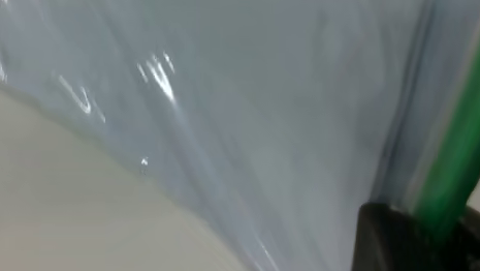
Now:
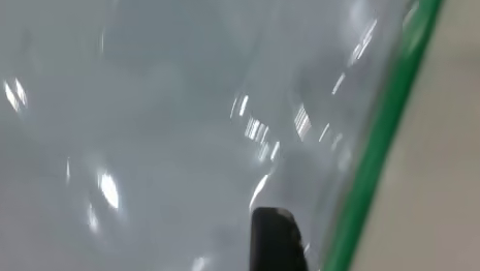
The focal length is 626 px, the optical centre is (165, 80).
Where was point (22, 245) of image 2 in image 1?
[66, 256]
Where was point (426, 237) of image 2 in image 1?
out of view
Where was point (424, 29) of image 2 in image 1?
out of view
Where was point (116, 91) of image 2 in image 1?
[181, 79]
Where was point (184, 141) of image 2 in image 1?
[263, 143]
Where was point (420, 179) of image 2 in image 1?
out of view
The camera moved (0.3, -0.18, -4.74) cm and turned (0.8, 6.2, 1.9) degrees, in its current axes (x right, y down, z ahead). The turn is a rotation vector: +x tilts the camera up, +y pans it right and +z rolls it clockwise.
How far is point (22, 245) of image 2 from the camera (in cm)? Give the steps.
Match in image 1: (66, 256)
Lens distortion: small
With the camera's turn undone = (66, 256) rotated by (-0.8, -6.2, -1.9) degrees = (1, 274)
Parallax in y = 274 − 245 = 29 px
Pixels from centre = 274 − 80 = 194 px
Depth = (focal length × move down − pixels from centre × move ahead) ÷ parallax = (626 × (-0.18) − 194 × (-4.74)) ÷ 29 = (-112.68 − (-919.56)) ÷ 29 = 806.88 ÷ 29 = 27.8 cm
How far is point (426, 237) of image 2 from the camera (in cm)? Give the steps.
Match in image 1: out of view, so can't triangulate
Depth by eye ≈ 24.7 cm
